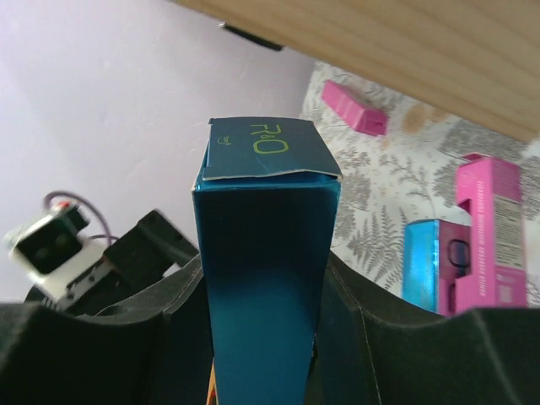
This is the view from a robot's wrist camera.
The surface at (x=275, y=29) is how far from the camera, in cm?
18.6
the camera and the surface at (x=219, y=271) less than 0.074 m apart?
Nope.
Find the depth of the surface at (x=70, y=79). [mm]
656
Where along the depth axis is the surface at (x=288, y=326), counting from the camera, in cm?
11.6
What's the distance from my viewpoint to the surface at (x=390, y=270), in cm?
38.6
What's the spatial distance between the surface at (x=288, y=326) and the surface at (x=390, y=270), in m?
0.303
